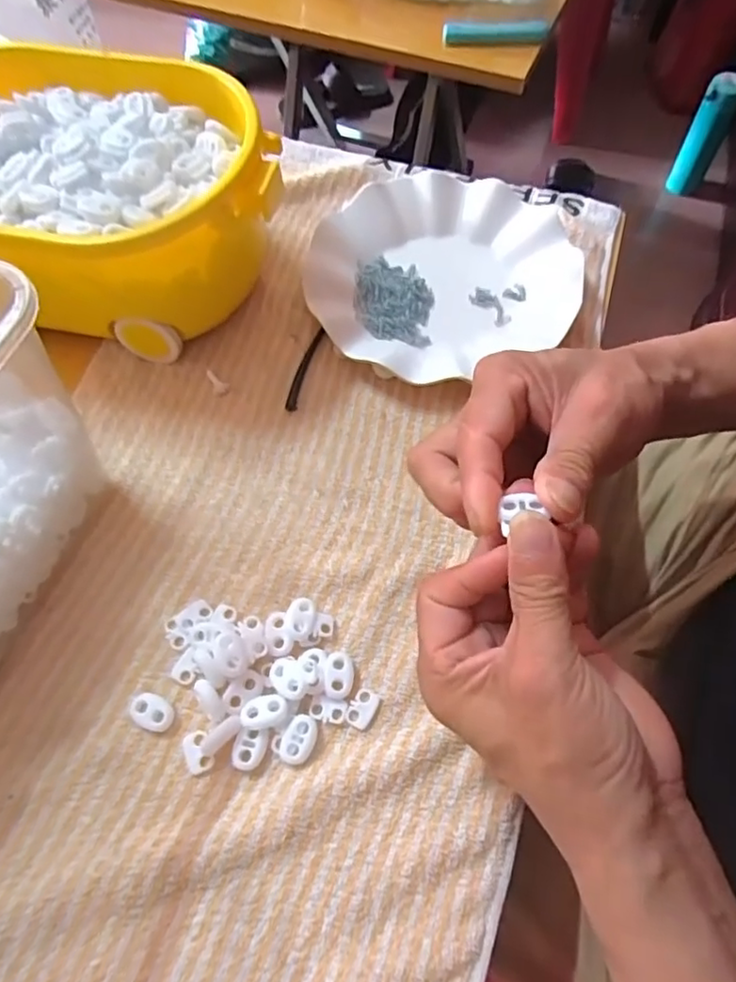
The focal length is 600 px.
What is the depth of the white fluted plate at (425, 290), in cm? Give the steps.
Opposite edges: (302, 277), (584, 277)
Physical size ≈ 19.4 cm
Apparent size = 584 - 302 = 282 px
Depth = focal length × physical size / apparent size = 600 × 19.4 / 282 = 41.3 cm
